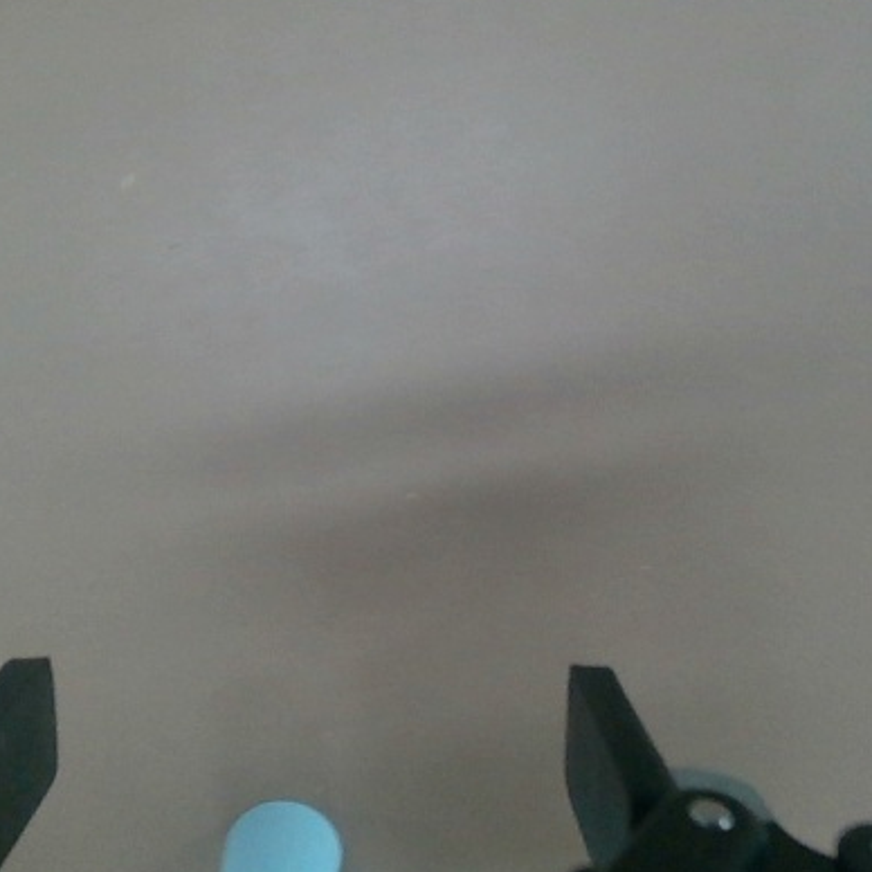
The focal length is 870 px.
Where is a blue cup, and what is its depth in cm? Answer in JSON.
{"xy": [277, 857], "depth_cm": 51.4}
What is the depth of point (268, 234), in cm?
53.2
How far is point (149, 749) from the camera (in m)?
0.560
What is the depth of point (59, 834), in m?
0.565
